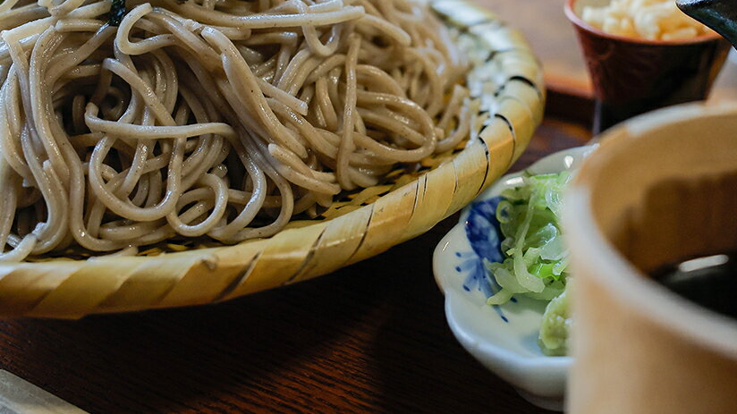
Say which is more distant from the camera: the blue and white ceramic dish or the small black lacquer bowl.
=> the small black lacquer bowl
